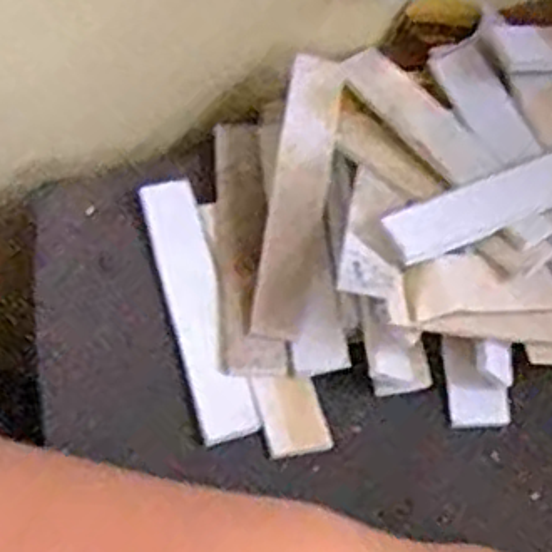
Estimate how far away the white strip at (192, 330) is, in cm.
35.8
